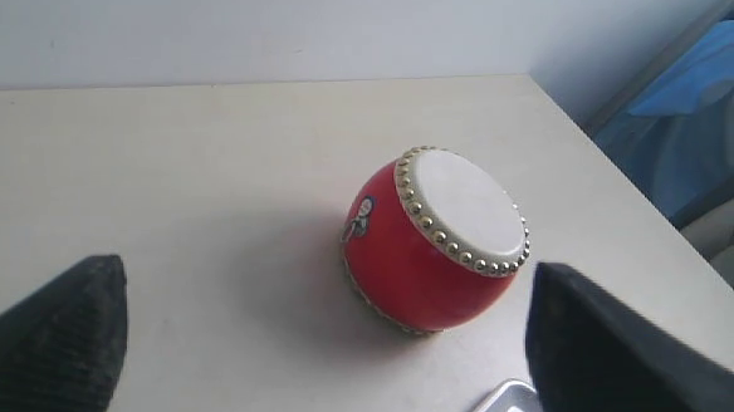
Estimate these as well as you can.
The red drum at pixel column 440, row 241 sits 0.327 metres from the gripper's fingertips.
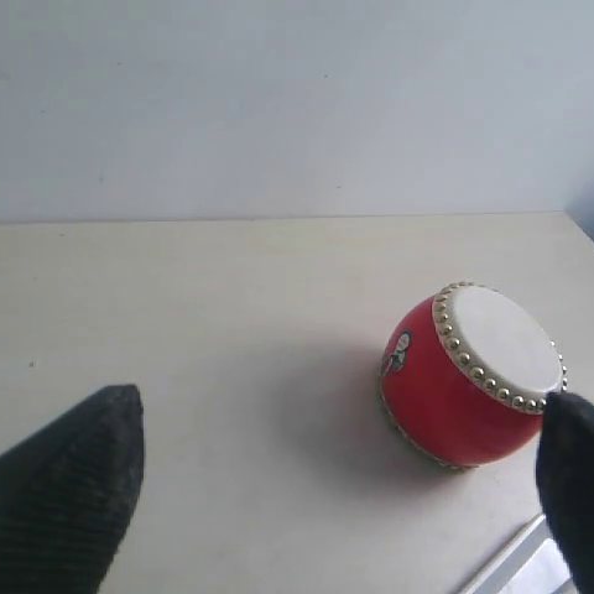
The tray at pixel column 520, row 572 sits 0.410 metres from the gripper's fingertips.
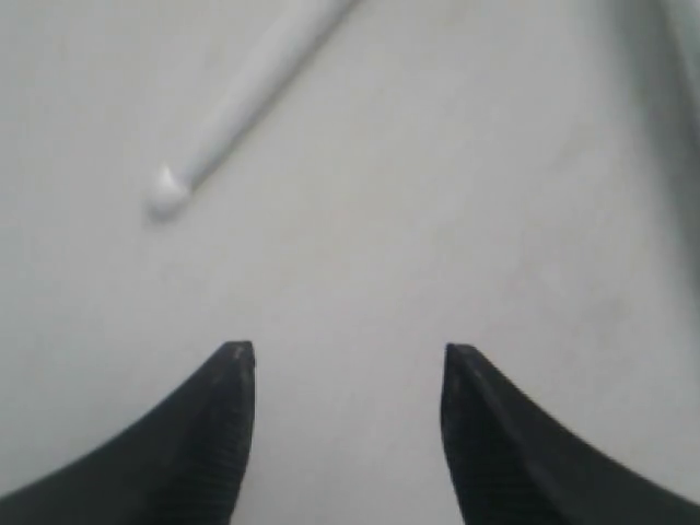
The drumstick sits 0.124 metres from the gripper's fingertips.
